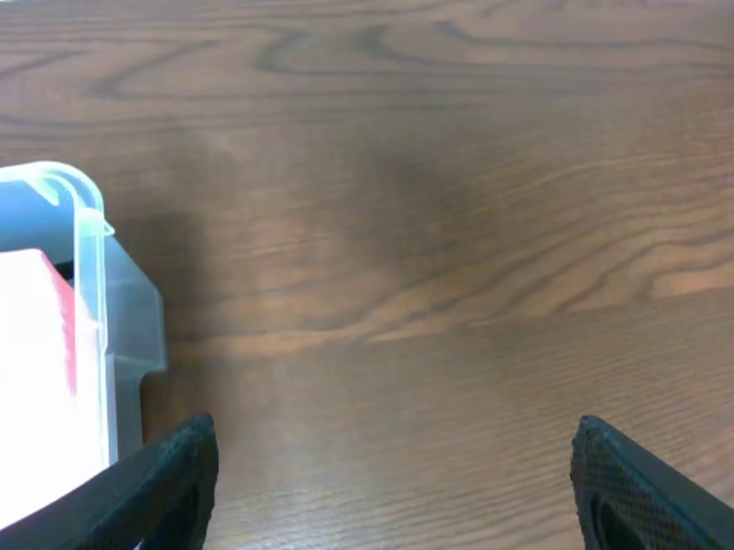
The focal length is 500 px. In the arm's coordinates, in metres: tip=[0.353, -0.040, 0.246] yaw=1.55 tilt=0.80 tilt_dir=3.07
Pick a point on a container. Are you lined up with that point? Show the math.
Container: pixel (23, 207)
Spot straight below the gripper: (376, 461)
Gap right in the picture ≈ -0.192 m
Gap up in the picture ≈ 0.124 m
Picture right, in the arm's axes = (cos(yaw), sin(yaw)) = (cos(1.55), sin(1.55)) = (0.021, 1.000)
Picture up, in the arm's axes = (-sin(yaw), cos(yaw)) = (-1.000, 0.021)
Move = gap right × picture right + gap up × picture up = -0.192 × (0.021, 1.000) + 0.124 × (-1.000, 0.021) = (-0.128, -0.189) m
New position = tip + move = (0.353, -0.040) + (-0.128, -0.189) = (0.225, -0.229) m
Distance to move = √((-0.128)² + (-0.189)²) = 0.228 m
Lined up (within 0.02 m)? 0.228 ≥ 0.02, so no
